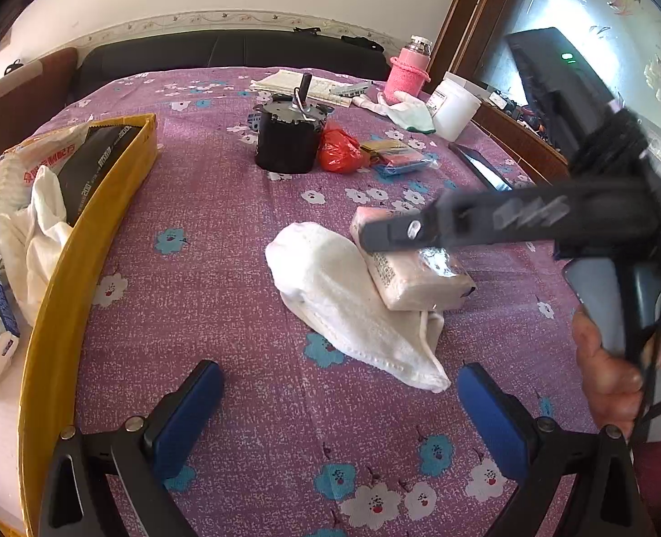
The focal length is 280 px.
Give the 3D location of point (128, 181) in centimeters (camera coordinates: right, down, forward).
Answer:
(-14.2, -6.3, 15.1)

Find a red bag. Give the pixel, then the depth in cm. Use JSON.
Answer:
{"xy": [340, 149], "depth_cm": 23.0}

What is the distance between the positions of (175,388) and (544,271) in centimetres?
34.3

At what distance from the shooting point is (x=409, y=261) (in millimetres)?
139

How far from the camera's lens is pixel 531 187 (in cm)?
6.8

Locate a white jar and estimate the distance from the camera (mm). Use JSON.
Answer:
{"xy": [455, 111], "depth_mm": 397}

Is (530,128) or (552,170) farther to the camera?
(530,128)

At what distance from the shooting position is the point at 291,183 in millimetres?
224

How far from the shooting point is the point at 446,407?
12.3 cm

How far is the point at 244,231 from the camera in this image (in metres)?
0.173

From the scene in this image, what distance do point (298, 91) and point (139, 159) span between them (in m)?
0.143

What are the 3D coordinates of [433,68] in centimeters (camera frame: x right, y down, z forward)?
(60.5, -123.2, 129.8)

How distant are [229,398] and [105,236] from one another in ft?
0.389

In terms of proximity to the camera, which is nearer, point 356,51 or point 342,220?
point 342,220

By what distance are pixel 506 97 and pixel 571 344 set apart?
1.261 metres

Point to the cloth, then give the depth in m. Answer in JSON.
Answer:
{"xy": [343, 295], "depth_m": 0.127}

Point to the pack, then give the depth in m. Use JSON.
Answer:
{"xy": [419, 276], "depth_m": 0.132}

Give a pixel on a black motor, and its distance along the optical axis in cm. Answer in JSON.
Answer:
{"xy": [287, 135], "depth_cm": 20.7}

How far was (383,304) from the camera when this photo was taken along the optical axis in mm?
136

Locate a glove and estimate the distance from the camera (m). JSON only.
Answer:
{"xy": [406, 114], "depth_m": 0.408}

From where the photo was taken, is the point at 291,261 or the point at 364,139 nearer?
the point at 291,261

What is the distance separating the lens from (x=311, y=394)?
0.115 metres

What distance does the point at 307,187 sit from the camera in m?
0.224
